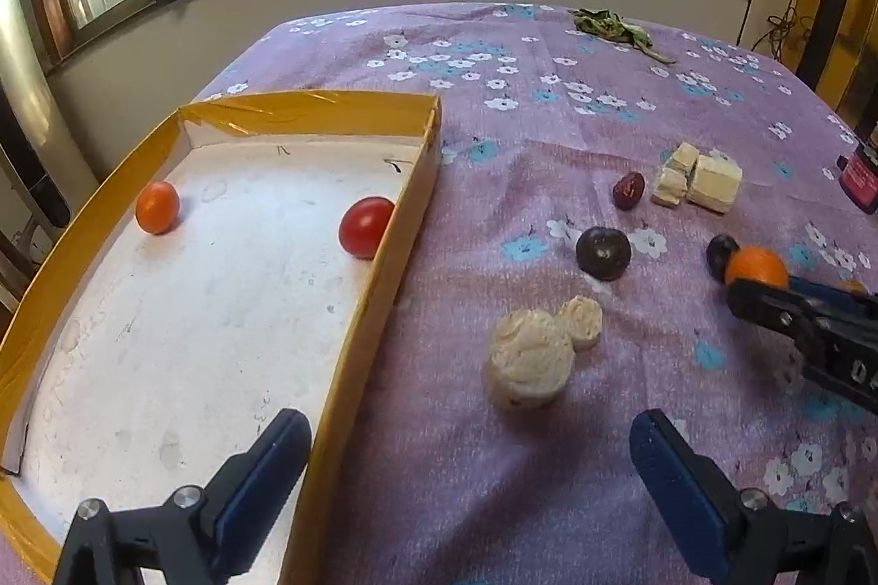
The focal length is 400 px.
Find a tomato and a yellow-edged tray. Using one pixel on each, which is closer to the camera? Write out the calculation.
Tomato: at (366, 236), depth ≈ 18.7 cm
Yellow-edged tray: at (371, 298), depth ≈ 14.7 cm
Compare the depths: 14.7 < 18.7
Closer: yellow-edged tray
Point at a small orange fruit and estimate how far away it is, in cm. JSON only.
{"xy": [157, 207], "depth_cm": 19.6}
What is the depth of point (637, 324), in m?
0.176
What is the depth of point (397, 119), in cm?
24.4
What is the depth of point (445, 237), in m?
0.211
